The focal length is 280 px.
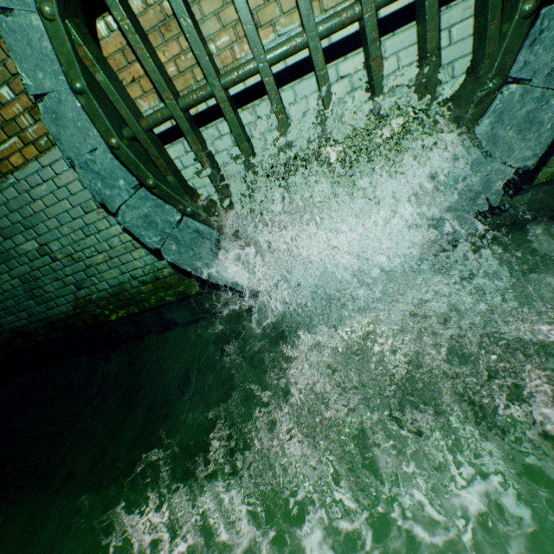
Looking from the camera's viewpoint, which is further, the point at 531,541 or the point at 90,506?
the point at 90,506

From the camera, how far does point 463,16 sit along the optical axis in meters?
1.69

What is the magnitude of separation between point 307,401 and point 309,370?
0.24 metres

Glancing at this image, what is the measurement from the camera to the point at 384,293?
225cm

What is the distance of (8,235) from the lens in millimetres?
2760

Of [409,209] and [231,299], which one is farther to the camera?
[231,299]

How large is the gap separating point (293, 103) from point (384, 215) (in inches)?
42.1

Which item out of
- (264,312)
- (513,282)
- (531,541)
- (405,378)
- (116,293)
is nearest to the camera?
(531,541)

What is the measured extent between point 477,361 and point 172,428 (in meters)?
2.22

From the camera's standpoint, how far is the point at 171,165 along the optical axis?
2039 mm

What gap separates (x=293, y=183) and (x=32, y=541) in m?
3.23

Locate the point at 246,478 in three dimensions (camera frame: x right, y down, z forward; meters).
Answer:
(-0.19, 1.27, 1.75)

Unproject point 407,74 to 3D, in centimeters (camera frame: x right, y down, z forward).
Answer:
(87, -136, 185)

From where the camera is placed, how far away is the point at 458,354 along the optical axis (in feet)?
5.80

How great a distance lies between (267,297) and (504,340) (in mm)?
1816

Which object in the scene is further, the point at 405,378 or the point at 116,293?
the point at 116,293

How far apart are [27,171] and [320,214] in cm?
257

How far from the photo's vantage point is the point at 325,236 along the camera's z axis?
2.21 metres

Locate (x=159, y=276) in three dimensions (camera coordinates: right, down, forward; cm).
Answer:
(-120, 0, 284)

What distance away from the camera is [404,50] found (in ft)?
5.89

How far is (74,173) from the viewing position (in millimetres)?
2385

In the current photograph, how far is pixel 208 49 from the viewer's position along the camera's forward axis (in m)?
1.61

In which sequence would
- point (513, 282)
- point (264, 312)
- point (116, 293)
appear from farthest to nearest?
point (116, 293) > point (264, 312) > point (513, 282)
